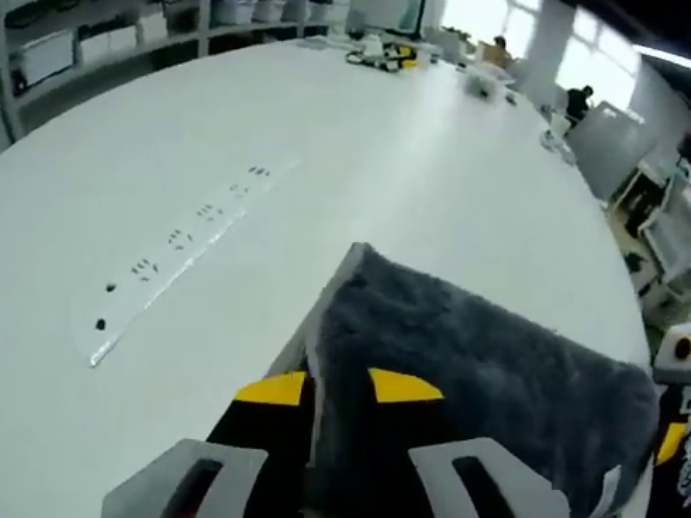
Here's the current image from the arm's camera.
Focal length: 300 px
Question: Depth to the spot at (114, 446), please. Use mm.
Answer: 113

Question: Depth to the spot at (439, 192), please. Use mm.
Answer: 359

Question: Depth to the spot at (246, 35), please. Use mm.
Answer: 2473

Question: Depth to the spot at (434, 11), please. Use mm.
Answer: 3725

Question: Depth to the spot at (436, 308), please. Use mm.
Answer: 205

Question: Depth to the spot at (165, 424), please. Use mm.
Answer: 136

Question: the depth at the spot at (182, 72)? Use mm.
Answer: 583

